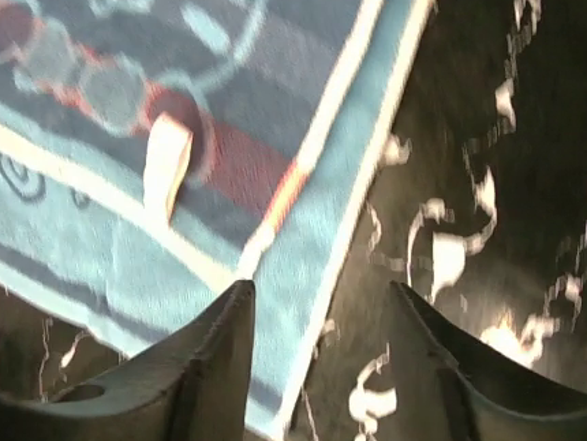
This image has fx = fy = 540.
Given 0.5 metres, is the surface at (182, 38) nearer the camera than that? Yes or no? Yes
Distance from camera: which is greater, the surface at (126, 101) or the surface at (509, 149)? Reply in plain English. The surface at (126, 101), I'd say.
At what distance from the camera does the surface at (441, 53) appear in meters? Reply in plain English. Roughly 0.191 metres from the viewpoint.
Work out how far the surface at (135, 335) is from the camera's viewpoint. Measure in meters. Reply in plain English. 0.282 metres from the camera.
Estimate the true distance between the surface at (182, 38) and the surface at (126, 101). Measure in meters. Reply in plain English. 0.041 metres
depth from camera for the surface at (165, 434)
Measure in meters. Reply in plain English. Somewhere near 0.069 metres.
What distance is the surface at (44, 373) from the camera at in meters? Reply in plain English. 0.328 metres from the camera.
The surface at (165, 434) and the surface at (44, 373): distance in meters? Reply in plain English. That's roughly 0.298 metres.
